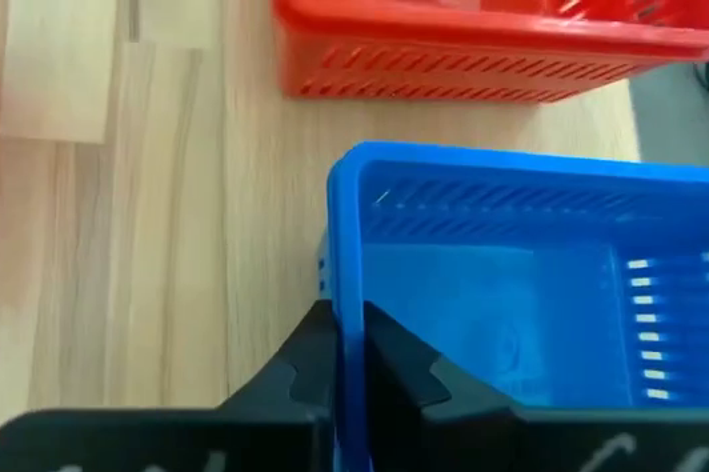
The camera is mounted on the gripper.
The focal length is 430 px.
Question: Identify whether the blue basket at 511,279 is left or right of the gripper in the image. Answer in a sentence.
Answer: Relative to my fingers, the blue basket at 511,279 is on my right.

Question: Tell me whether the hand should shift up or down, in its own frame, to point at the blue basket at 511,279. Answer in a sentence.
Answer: To aim directly at the blue basket at 511,279, the end effector must shift, in its own frame, down.

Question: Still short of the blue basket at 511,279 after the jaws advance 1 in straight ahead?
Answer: yes

